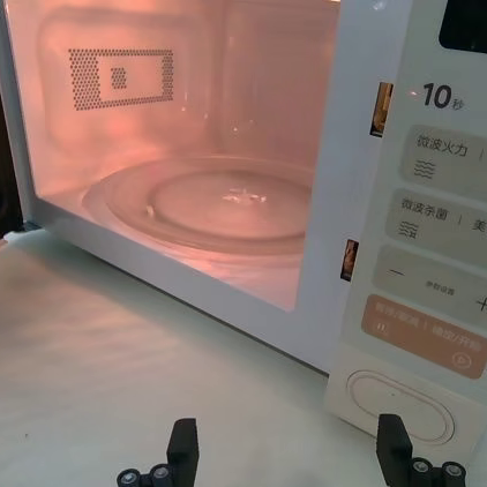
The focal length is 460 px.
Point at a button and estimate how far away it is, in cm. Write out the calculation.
Position in the image: (375, 392)
Opposite edges: (348, 380), (453, 433)
Size in the image = √((453 - 348)² + (433 - 380)²) = 118 px
Real size ≈ 5.5 cm
Distance from the camera = focal length · real size / size in the image = 460 · 5.5 / 118 = 21.4 cm
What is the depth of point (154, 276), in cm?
33.5
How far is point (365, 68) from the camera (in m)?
0.175
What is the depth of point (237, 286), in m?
0.296
